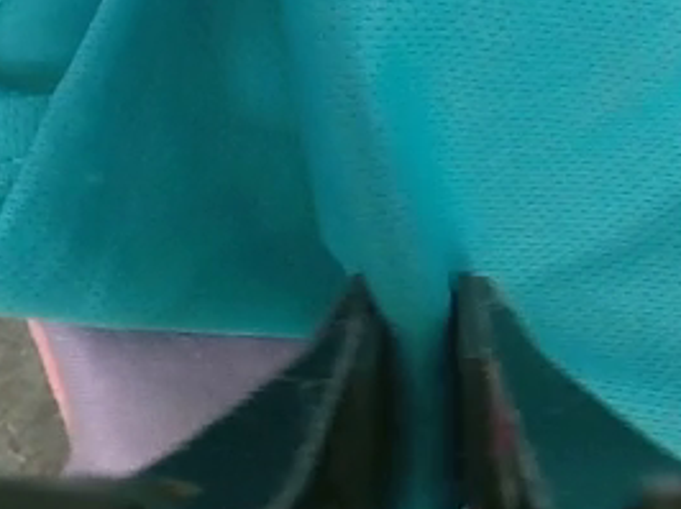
Operator: Find the depth of the point at [531, 234]. Tell me briefly.
Robot: 14.1 cm.
Operator: Of the two, the point at [369, 359] and the point at [661, 300], which one is farther back? Tell me briefly.
Robot: The point at [661, 300], I'd say.
Operator: Check: the point at [579, 85] nearer than 8 cm to camera? Yes or no?
Robot: No
Operator: What's the distance to the point at [654, 47] from the camera position? Tell me briefly.
Robot: Maybe 14.0 cm.
